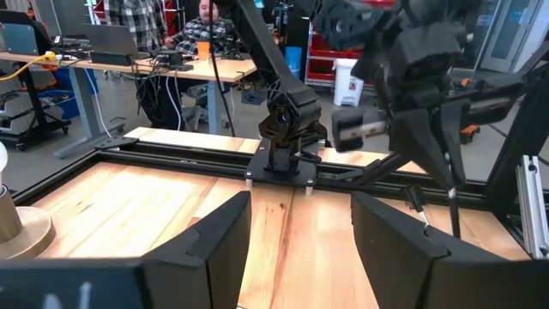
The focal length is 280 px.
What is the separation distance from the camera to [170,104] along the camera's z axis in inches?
77.48

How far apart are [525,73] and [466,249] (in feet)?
1.448

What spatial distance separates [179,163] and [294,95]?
253mm

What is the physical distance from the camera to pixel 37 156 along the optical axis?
2.162 meters

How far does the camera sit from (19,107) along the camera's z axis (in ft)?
7.206

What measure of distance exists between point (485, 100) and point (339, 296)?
25.3 centimetres

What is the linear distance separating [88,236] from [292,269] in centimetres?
27.3

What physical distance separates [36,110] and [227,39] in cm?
173.0

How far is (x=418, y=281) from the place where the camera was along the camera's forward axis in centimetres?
6.4

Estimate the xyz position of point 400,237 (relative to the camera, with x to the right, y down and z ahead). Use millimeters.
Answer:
(32, 21, 72)

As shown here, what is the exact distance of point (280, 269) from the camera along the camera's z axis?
334 mm

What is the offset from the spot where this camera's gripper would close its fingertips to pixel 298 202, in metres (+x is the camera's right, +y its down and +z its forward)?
(0.026, 0.056, 0.347)

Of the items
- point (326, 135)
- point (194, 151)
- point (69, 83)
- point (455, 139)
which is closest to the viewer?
point (455, 139)

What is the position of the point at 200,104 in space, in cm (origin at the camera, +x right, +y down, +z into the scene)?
(-62.2, -42.9, 225.9)

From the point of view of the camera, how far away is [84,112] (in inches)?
91.99

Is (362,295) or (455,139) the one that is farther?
(362,295)

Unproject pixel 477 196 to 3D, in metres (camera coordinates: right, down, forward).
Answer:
(0.340, 0.066, 0.466)

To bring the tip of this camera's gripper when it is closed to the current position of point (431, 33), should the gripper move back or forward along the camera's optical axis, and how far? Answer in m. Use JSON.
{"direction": "forward", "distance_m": 0.132}

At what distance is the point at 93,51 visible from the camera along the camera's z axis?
181.8 centimetres

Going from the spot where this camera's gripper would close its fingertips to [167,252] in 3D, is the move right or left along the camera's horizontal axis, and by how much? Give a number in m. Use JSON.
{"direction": "left", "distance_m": 0.034}

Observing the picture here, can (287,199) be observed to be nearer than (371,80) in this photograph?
No

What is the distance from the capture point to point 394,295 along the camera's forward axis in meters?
0.075

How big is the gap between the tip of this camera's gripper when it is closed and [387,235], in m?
0.038

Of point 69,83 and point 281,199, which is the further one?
point 69,83

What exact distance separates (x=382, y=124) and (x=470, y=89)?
0.089 meters

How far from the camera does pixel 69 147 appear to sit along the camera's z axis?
89.61 inches

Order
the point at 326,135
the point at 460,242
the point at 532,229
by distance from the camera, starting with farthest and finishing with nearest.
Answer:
the point at 326,135 > the point at 532,229 > the point at 460,242
